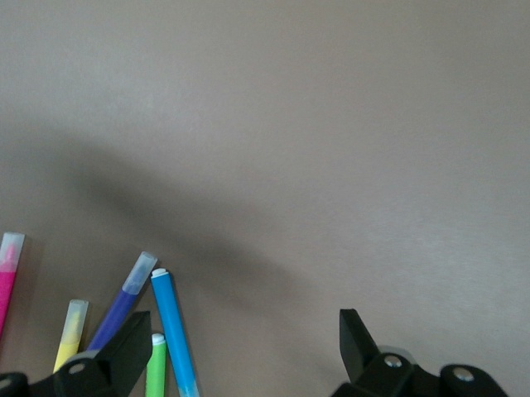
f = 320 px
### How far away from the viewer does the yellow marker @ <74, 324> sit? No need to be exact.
About 27 cm.

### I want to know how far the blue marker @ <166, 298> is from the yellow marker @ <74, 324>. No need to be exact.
About 9 cm.

